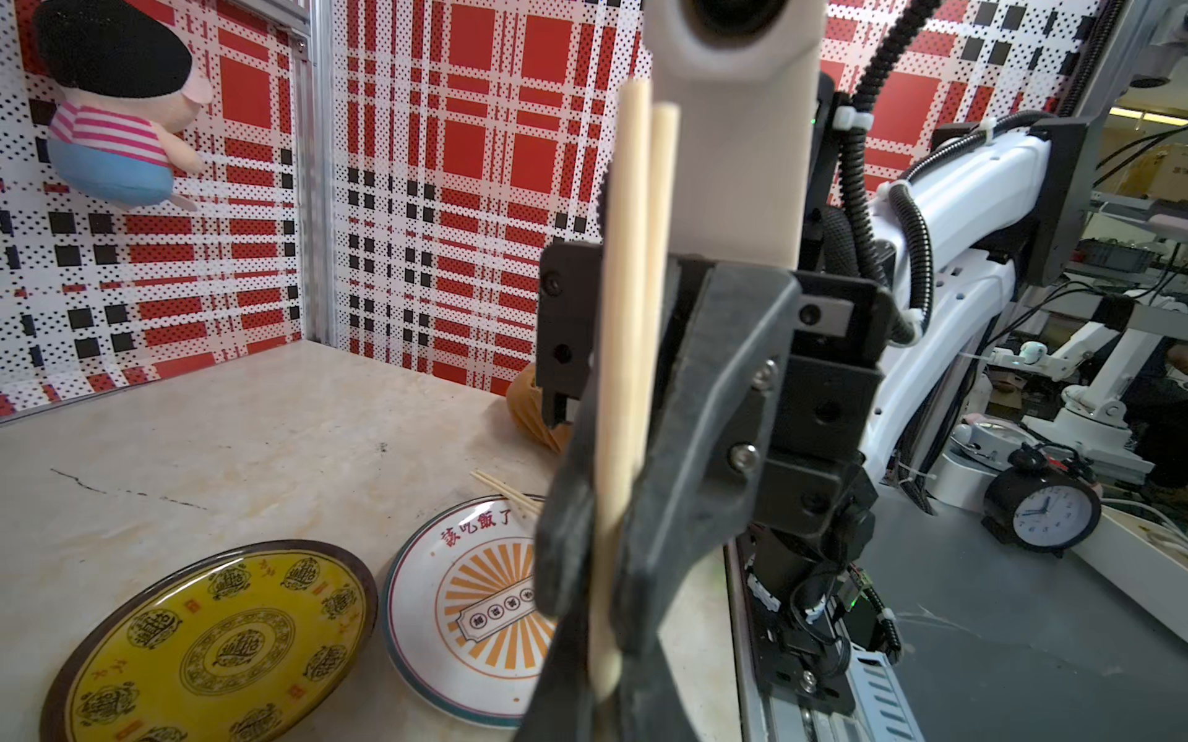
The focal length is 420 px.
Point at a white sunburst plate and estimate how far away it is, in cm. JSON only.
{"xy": [468, 632], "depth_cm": 30.0}
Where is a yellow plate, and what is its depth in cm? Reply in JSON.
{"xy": [220, 655], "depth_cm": 25.7}
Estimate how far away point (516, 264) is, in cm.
68.0
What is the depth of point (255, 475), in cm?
40.2
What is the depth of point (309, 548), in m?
0.32
